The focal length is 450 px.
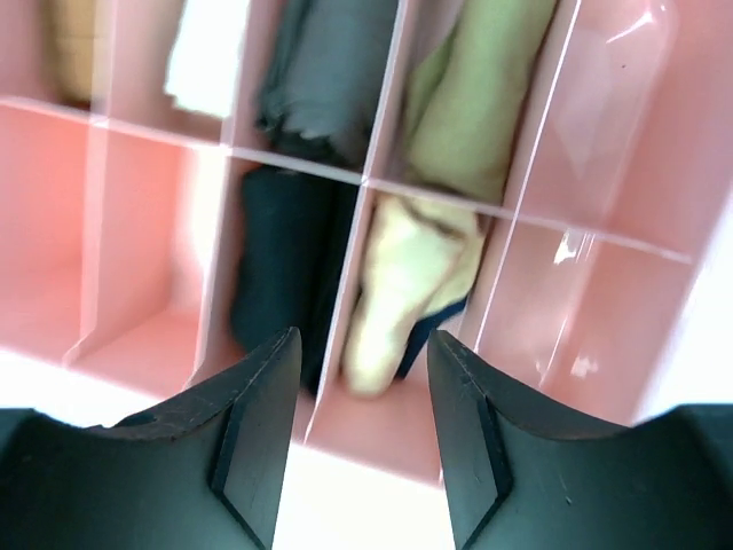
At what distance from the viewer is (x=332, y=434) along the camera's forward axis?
7.89 inches

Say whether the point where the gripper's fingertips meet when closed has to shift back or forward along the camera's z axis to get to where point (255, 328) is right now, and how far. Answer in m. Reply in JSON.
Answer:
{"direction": "forward", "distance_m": 0.059}

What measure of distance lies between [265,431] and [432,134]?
0.153m

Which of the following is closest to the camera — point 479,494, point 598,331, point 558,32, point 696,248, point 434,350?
point 479,494

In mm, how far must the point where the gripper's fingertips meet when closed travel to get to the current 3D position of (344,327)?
67

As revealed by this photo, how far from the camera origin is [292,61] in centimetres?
19.1

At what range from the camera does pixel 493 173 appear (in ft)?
0.668

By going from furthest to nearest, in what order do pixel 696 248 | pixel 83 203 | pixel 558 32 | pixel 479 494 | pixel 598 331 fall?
1. pixel 83 203
2. pixel 598 331
3. pixel 558 32
4. pixel 696 248
5. pixel 479 494

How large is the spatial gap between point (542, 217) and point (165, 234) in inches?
8.19

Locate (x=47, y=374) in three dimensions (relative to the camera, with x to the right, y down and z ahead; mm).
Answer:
(-220, 70, 310)

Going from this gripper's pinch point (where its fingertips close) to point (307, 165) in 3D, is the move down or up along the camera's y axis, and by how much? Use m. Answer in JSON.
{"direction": "up", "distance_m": 0.063}

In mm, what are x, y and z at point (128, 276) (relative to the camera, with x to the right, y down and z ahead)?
(-124, 2, 237)

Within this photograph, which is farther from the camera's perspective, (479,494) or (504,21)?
(504,21)

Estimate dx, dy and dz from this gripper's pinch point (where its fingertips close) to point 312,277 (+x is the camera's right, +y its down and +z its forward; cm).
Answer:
(-2.1, -1.7, 5.9)

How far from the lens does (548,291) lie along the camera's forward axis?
0.238 m

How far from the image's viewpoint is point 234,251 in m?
0.209

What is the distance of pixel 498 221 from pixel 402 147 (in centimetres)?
6.4

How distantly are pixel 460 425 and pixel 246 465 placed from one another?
45 mm

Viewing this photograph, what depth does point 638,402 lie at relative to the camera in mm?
165

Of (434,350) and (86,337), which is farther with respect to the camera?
(86,337)

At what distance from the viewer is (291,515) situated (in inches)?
11.94

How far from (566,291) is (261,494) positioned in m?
0.194

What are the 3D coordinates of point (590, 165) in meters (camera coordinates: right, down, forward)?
(0.111, -0.053, 0.220)

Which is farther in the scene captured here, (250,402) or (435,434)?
(435,434)

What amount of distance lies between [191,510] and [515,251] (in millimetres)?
207

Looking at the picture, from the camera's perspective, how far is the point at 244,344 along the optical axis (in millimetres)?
215

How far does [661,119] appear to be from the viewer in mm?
200
